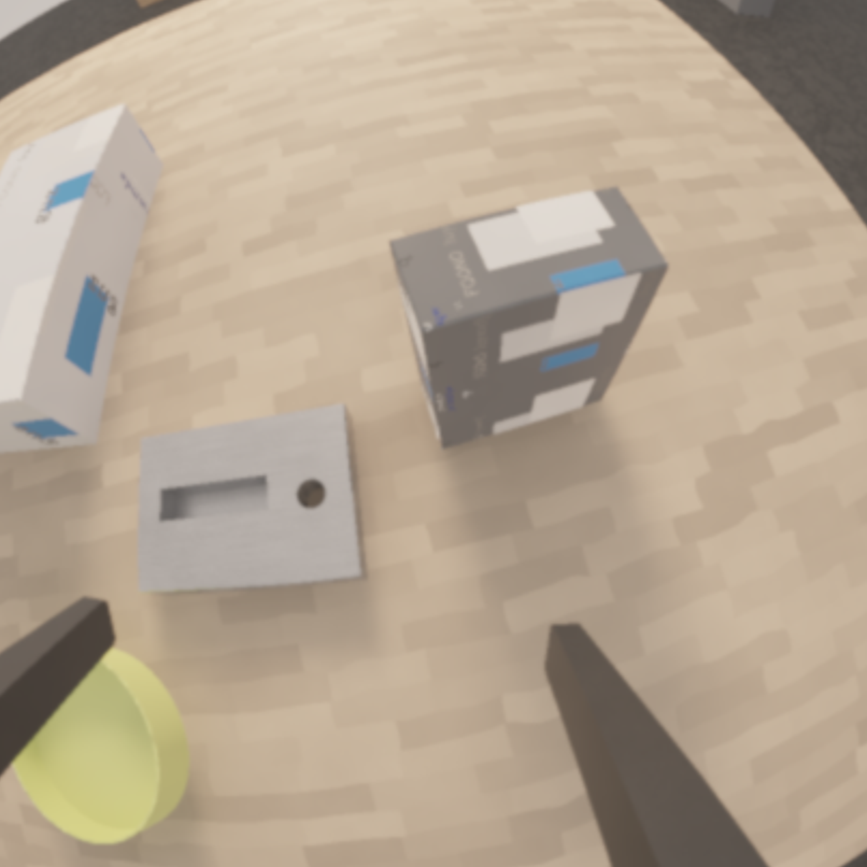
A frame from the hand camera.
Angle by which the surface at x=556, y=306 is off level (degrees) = 90°
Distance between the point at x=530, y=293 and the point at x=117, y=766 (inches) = 11 inches
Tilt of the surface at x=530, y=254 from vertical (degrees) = 90°
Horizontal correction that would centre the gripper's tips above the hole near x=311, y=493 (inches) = 3 inches
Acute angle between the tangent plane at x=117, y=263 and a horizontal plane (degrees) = 90°
